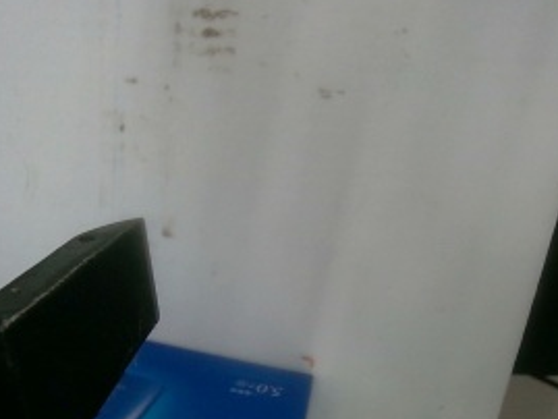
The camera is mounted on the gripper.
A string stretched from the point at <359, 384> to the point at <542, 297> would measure 172mm.
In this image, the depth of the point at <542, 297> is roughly 351mm.
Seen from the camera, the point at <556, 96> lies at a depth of 259mm.
